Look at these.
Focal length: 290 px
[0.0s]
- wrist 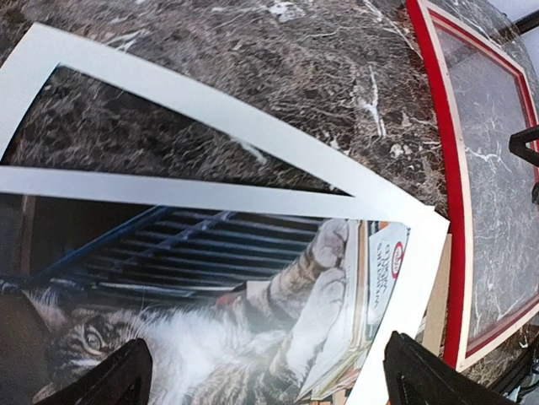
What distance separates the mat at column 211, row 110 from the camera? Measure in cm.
It's 18.4 cm away.
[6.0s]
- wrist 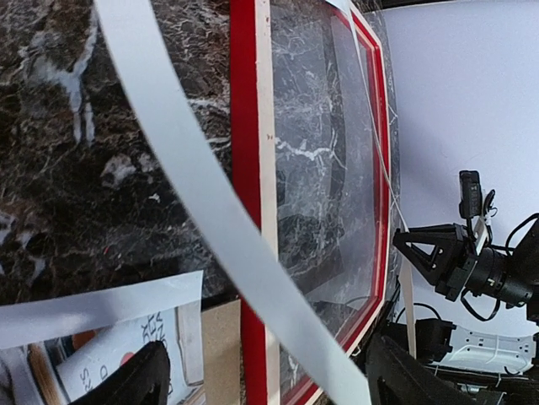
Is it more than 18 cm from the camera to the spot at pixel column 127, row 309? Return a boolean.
false
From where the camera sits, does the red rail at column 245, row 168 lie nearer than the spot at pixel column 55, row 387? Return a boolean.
false
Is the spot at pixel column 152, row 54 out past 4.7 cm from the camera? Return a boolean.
true
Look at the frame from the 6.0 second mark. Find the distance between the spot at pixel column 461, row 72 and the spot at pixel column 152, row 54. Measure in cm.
I'd say 70.9 cm.
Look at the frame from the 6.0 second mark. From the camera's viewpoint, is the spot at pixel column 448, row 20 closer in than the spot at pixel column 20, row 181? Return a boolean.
false
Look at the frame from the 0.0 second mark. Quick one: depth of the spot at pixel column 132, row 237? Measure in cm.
Approximately 15.9 cm.
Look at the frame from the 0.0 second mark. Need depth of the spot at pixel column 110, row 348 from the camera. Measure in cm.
The spot at pixel column 110, row 348 sits about 14.8 cm away.
